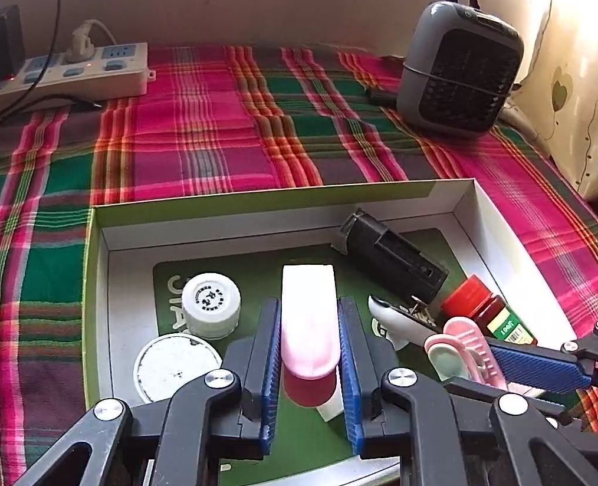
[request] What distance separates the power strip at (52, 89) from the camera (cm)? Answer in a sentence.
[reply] The power strip at (52, 89) appears at a camera distance of 24.6 cm.
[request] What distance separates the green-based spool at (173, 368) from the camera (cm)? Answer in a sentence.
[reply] The green-based spool at (173, 368) appears at a camera distance of 12.2 cm.
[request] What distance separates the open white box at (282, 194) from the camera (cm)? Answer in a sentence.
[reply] The open white box at (282, 194) appears at a camera distance of 19.2 cm.
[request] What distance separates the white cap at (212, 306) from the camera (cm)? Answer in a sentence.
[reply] The white cap at (212, 306) appears at a camera distance of 15.7 cm.
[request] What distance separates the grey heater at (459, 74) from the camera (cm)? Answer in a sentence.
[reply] The grey heater at (459, 74) appears at a camera distance of 28.6 cm.
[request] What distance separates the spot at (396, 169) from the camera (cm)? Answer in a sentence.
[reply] The spot at (396, 169) appears at a camera distance of 28.8 cm.
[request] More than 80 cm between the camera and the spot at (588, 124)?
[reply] no
